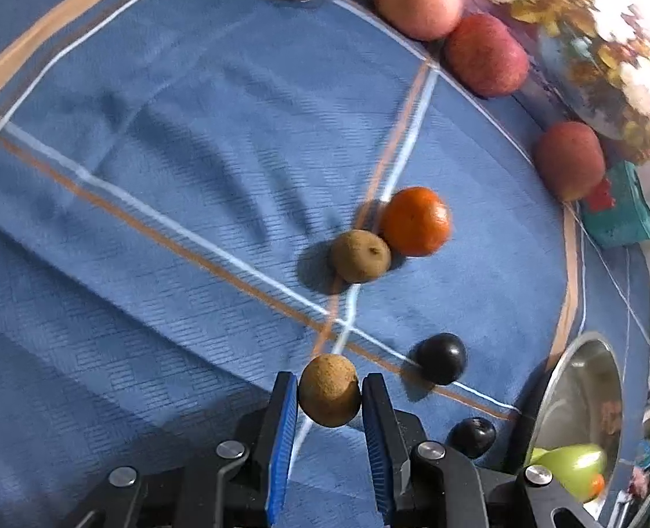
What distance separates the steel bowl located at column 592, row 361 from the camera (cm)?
That's 25.8 cm.
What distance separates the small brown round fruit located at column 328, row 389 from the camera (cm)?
That's 11.5 cm.
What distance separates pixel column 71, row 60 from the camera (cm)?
That's 12.8 cm.
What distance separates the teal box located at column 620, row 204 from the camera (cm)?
That's 29.0 cm.
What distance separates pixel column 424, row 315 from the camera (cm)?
That's 19.0 cm.
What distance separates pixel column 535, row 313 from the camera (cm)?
That's 23.9 cm.
